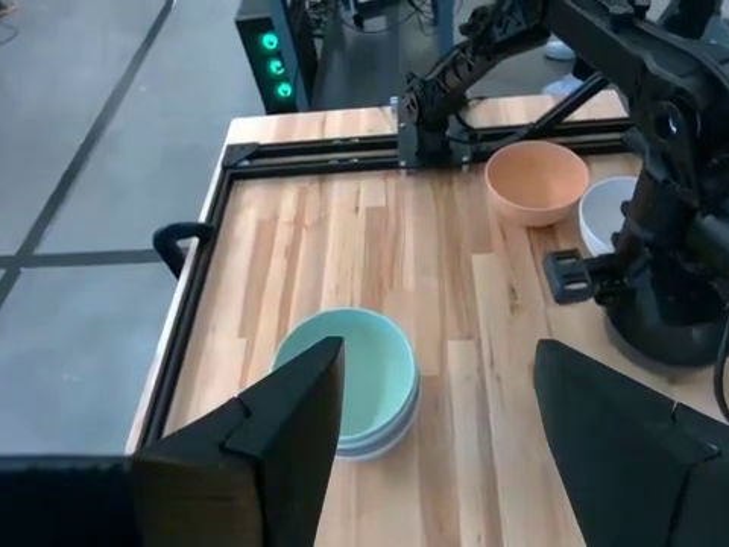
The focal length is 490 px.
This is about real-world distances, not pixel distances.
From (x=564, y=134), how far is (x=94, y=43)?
339.1 cm

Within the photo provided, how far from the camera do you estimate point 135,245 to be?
208.9 cm

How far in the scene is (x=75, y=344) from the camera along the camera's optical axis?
1.823m

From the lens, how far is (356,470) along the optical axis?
0.564 metres

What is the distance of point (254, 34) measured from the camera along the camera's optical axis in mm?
2095

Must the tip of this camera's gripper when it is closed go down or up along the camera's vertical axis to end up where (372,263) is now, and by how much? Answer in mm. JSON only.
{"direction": "up", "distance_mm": 35}

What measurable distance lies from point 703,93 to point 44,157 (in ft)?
9.599

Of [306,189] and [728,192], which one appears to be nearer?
[728,192]

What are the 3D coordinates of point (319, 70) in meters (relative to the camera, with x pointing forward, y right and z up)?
(2.510, -0.219, 1.022)

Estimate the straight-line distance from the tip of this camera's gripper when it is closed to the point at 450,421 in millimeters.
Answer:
505

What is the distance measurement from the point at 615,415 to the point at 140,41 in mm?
3728

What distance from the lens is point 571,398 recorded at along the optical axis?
83mm

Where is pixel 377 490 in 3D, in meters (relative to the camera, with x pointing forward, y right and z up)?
(0.548, 0.016, -0.242)

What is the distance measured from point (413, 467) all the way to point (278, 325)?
27.1cm

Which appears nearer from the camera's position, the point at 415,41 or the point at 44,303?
the point at 44,303

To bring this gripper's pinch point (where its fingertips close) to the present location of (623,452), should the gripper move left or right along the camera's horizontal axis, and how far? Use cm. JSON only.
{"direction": "right", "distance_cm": 1.8}

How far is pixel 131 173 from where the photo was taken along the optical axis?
2.395 metres

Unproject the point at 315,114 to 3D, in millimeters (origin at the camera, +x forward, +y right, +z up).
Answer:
(985, -95, 313)

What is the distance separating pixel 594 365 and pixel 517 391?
538 mm

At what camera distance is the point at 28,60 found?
321.0 cm

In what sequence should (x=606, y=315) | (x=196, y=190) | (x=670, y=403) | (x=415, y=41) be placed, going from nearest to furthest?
(x=670, y=403)
(x=606, y=315)
(x=196, y=190)
(x=415, y=41)

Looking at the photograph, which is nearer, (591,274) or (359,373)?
(591,274)

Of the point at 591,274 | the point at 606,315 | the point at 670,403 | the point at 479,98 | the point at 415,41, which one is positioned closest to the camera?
the point at 670,403

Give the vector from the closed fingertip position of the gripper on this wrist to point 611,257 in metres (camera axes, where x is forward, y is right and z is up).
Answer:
(0.357, 0.224, 0.036)

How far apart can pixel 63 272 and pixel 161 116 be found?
3.394 ft

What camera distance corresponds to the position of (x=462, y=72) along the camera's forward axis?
658mm

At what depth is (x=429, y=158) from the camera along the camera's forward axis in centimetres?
83.9
